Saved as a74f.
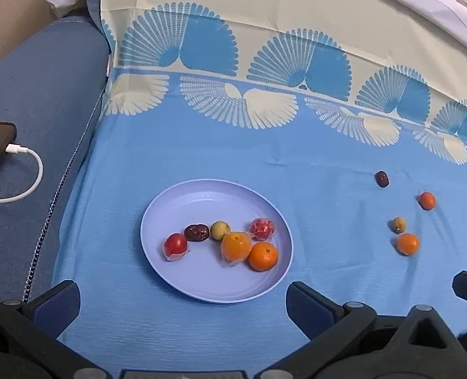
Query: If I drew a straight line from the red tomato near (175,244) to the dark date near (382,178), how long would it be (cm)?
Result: 43.4 cm
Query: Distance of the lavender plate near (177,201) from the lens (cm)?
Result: 44.4 cm
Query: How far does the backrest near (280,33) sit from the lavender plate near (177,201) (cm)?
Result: 48.1 cm
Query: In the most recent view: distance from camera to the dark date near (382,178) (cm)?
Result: 58.4 cm
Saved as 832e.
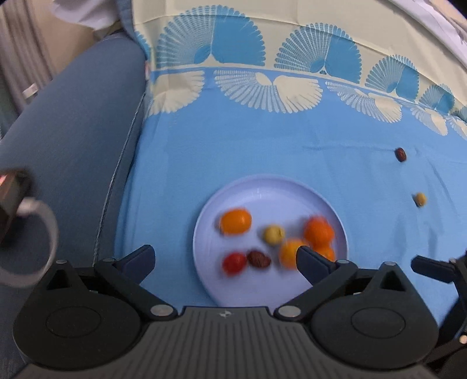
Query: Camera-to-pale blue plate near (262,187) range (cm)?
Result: 30.5 cm
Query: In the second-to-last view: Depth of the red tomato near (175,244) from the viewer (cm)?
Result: 37.0 cm
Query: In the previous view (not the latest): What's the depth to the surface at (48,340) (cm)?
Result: 6.4 cm
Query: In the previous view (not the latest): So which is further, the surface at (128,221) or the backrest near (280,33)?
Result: the backrest near (280,33)
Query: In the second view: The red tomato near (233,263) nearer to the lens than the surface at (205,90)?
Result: yes
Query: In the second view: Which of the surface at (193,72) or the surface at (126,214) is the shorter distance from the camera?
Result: the surface at (126,214)
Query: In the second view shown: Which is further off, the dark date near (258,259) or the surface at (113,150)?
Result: the surface at (113,150)
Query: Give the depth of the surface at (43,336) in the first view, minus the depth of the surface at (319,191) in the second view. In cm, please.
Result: -25.9 cm
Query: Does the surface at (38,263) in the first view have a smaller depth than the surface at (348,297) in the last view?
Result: no
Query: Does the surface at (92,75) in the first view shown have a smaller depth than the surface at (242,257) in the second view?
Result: no
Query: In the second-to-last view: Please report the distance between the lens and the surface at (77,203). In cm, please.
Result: 40.9 cm
